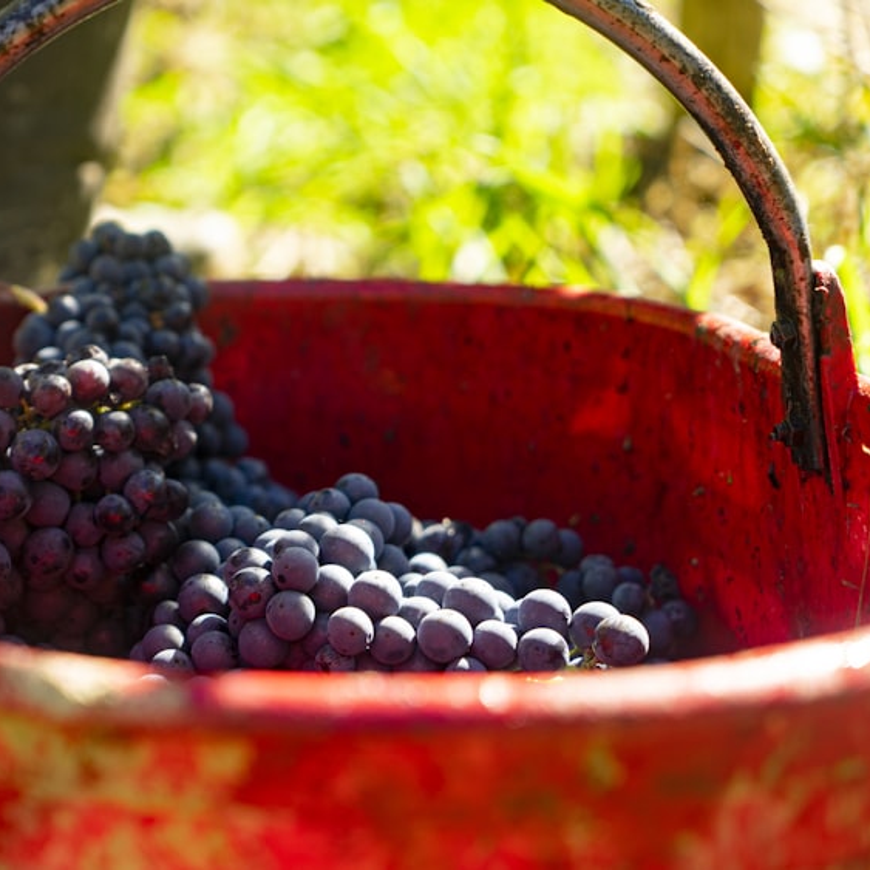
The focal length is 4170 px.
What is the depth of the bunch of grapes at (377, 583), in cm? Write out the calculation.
Edges: (148, 619), (694, 615)
True size ≈ 15.5 cm
Size in pixels = √((694 - 148)² + (619 - 615)²) = 546 px
Distance from the camera = focal length · true size / size in pixels = 4170 · 15.5 / 546 = 118.4 cm
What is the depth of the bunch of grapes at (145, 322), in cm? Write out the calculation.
Edges: (30, 313), (293, 500)
True size ≈ 10.2 cm
Size in pixels = √((293 - 30)² + (500 - 313)²) = 323 px
Distance from the camera = focal length · true size / size in pixels = 4170 · 10.2 / 323 = 131.7 cm
